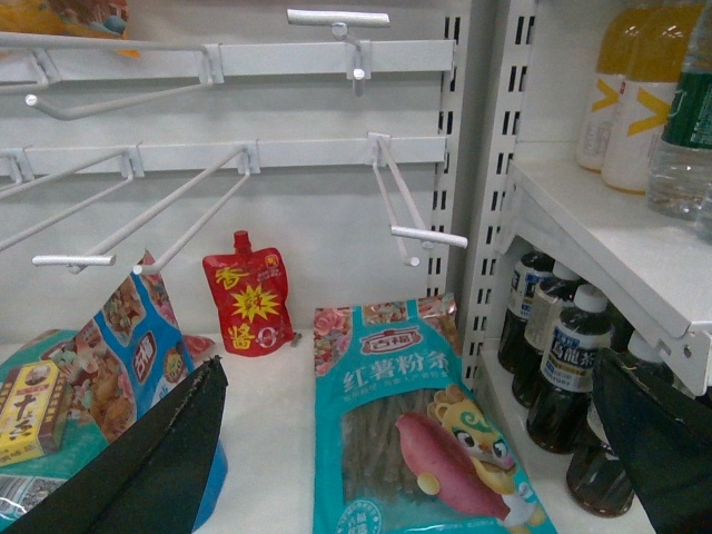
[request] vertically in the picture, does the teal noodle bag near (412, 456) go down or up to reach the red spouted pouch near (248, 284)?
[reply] Up.
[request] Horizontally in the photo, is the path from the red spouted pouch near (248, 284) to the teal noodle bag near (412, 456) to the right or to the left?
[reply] Right.
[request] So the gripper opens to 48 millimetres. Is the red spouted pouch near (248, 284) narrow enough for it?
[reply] No.
